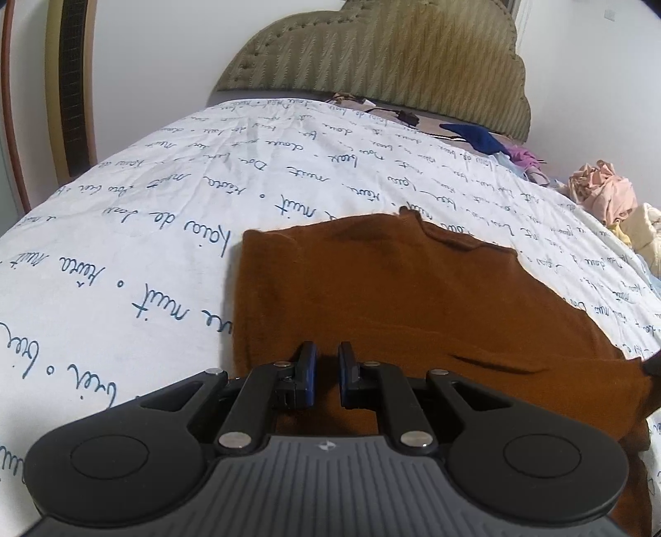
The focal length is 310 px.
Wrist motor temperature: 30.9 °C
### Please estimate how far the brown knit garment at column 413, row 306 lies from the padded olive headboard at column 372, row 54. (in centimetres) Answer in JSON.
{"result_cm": 112.2}

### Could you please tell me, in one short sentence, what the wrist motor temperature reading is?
The wrist motor temperature is 30.9 °C.

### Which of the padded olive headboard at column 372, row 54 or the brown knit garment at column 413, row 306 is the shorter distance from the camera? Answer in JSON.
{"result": "brown knit garment"}

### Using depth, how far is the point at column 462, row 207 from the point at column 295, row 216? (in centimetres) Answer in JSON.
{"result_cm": 25.1}

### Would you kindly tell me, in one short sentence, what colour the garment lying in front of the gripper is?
The garment is brown.

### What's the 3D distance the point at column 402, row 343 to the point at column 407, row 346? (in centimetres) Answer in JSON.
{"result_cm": 0.4}

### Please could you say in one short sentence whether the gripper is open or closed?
The gripper is slightly open, with a narrow gap between its fingertips.

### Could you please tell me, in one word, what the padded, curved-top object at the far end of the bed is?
Headboard

